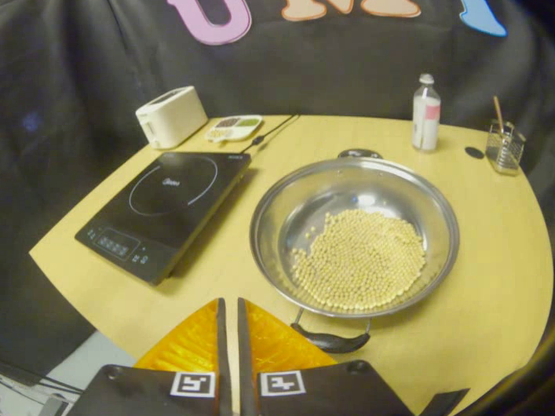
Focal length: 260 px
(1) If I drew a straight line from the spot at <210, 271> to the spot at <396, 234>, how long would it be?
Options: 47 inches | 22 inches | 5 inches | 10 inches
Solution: 10 inches
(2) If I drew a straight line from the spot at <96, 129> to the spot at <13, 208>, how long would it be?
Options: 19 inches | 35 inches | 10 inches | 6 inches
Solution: 19 inches
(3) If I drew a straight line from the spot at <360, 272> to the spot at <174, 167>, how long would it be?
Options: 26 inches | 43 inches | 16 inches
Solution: 16 inches
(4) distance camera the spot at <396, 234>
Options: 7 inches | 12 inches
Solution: 12 inches
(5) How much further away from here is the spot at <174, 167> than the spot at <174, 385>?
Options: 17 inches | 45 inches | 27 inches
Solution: 17 inches
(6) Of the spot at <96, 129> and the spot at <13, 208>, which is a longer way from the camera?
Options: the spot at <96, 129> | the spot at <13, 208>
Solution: the spot at <96, 129>
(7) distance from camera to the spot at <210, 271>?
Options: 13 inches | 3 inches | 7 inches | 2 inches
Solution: 13 inches
